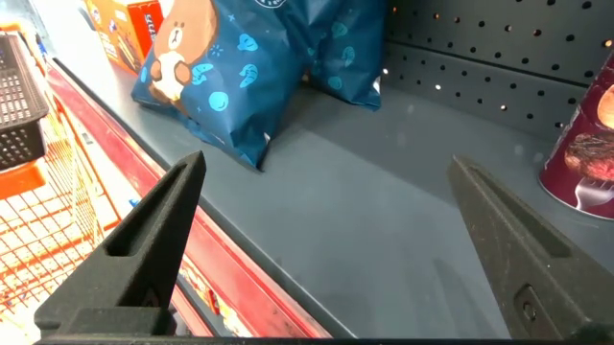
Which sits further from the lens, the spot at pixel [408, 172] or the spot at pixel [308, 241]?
spot at pixel [408, 172]
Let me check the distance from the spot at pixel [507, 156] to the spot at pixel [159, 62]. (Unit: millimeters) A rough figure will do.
362
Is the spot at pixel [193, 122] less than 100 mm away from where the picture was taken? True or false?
False
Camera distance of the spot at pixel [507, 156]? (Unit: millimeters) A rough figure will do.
328
